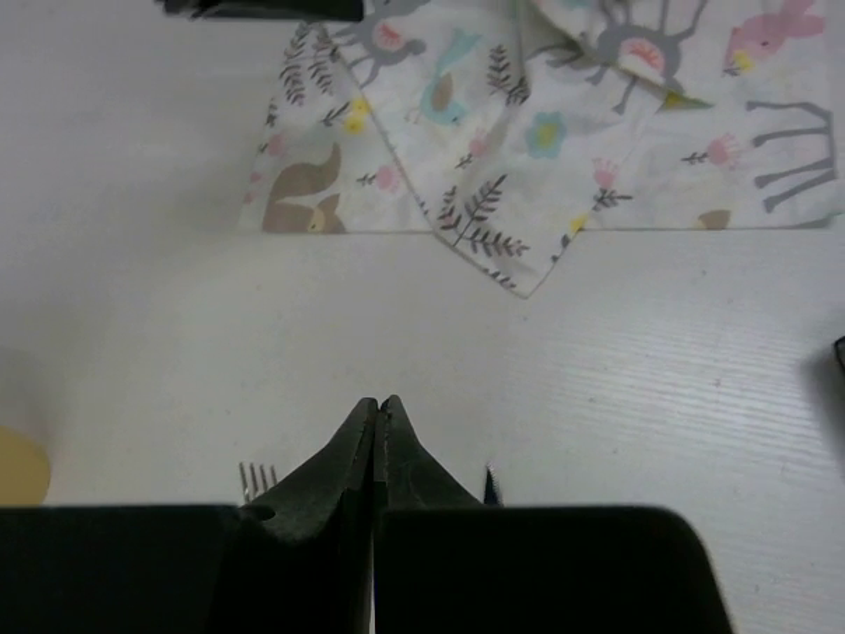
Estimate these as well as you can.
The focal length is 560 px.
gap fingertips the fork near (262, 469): 19.2 cm
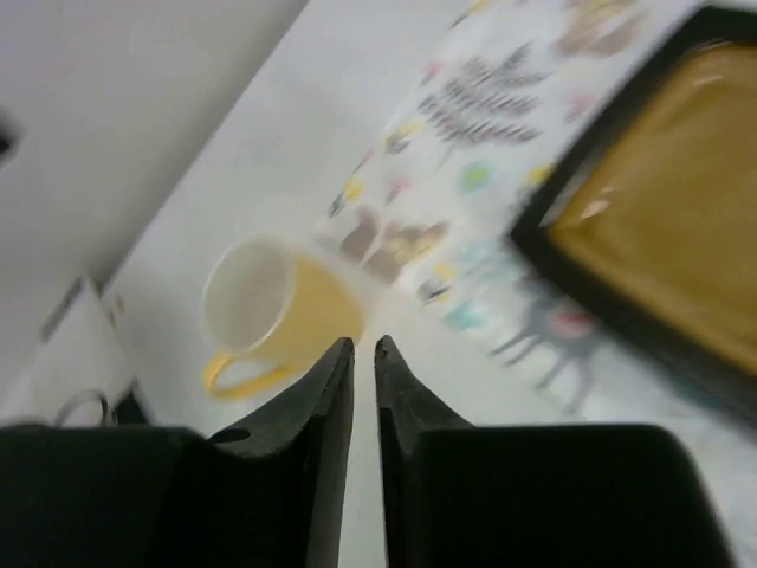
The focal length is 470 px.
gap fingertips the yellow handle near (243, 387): 27.6 cm
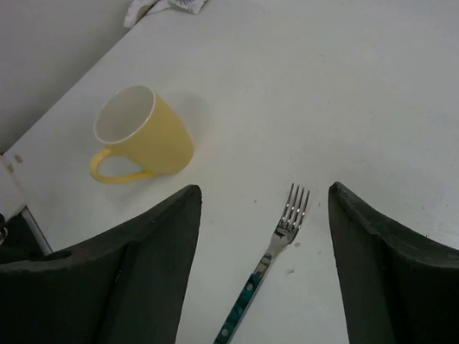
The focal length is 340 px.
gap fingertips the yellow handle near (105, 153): 28.4 cm
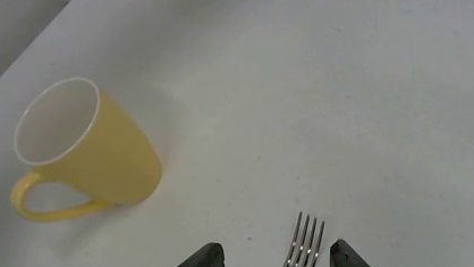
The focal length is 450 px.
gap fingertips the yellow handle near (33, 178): 27.1 cm
